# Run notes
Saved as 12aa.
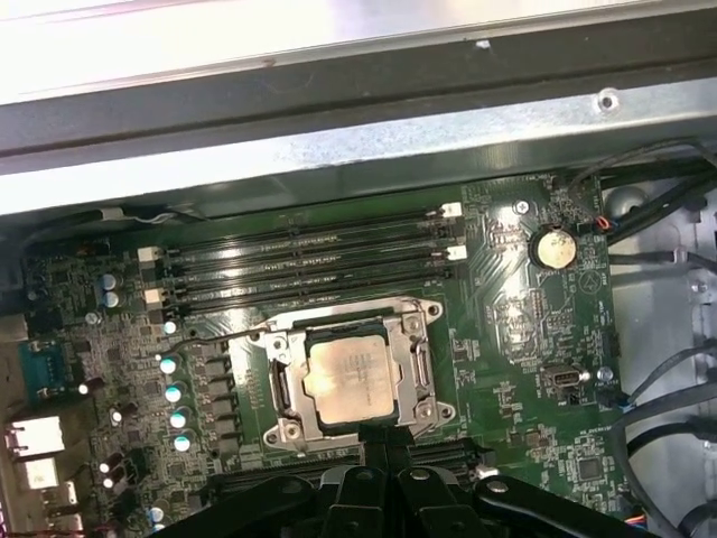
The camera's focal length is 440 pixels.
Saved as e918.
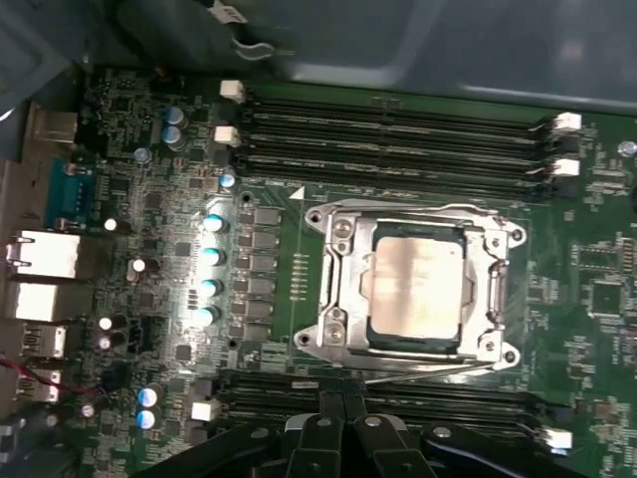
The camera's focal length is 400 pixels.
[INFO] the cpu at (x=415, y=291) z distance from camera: 6.9 inches
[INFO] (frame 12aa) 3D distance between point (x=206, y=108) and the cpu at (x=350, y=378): 6.8 inches
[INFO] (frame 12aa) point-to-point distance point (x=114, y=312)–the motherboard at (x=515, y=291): 8.4 inches
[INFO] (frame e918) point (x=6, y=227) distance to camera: 5.8 inches
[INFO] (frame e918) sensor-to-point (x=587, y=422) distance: 7.1 inches
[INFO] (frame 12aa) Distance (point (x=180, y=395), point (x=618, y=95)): 9.0 inches
